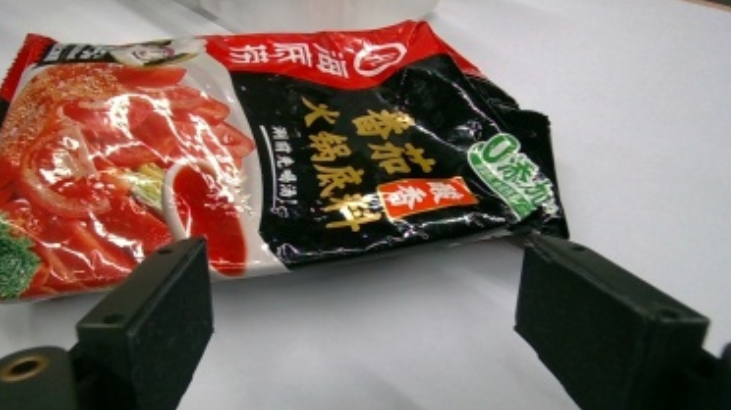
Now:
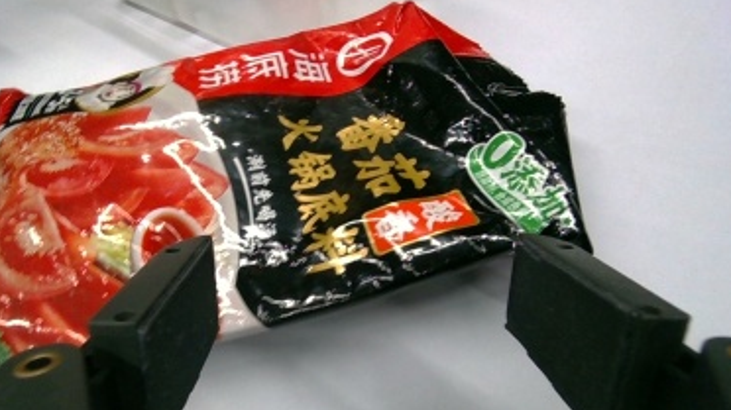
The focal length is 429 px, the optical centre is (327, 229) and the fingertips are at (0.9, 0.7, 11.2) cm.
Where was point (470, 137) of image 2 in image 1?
[472, 135]
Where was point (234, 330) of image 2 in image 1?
[256, 268]
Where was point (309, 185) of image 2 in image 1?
[327, 159]
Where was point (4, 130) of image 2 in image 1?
[37, 68]
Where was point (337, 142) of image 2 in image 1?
[352, 127]
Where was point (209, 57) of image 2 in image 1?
[239, 38]
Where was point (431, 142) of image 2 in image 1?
[438, 136]
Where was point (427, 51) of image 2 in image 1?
[438, 63]
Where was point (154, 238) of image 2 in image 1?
[185, 181]
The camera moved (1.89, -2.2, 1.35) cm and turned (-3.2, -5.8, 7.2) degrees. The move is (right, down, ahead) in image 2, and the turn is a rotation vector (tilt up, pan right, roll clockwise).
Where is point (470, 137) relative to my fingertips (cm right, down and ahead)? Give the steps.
Same point in image 1: (472, 135)
Lens distortion: small
Corrected for the turn = (472, 135) rotated by (3.2, 5.8, -7.2) degrees = (509, 84)
Parallax in y = 84 - 137 = -53 px
Pixels from centre = 84 - 229 = -145 px
Depth = (focal length * move down - pixels from centre * move ahead) / parallax = (429 * (-2.2) - (-145) * 1.35) / (-53) = (-943.8 - (-195.75)) / (-53) = -748.05 / (-53) = 14.1 cm
Right of the camera = (x - centre x) * depth / focal length = (470 - 327) * 14.1 / 429 = 4.7 cm
Down from the camera = (y - centre y) * depth / focal length = (137 - 229) * 14.1 / 429 = -3.0 cm
Offset = (right, down, depth) - fingertips = (4.7, -3.0, 14.1) - (0.9, 0.7, 11.2) = (3.8, -3.7, 2.9) cm
Between the fingers? no
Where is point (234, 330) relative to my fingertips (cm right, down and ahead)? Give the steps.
Same point in image 1: (256, 268)
Lens distortion: small
Corrected for the turn = (256, 268) rotated by (3.2, 5.8, -7.2) degrees = (304, 249)
Parallax in y = 249 - 330 = -81 px
Pixels from centre = 249 - 229 = 20 px
Depth = (focal length * move down - pixels from centre * move ahead) / parallax = (429 * (-2.2) - 20 * 1.35) / (-81) = (-943.8 - 27) / (-81) = -970.8 / (-81) = 12.0 cm
Right of the camera = (x - centre x) * depth / focal length = (234 - 327) * 12.0 / 429 = -2.6 cm
Down from the camera = (y - centre y) * depth / focal length = (330 - 229) * 12.0 / 429 = 2.8 cm
Offset = (right, down, depth) - fingertips = (-2.6, 2.8, 12.0) - (0.9, 0.7, 11.2) = (-3.5, 2.1, 0.8) cm
Between the fingers? no
